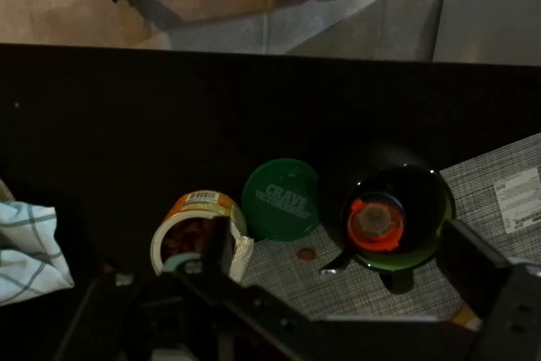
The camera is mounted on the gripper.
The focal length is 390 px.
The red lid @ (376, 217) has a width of 0.040 m.
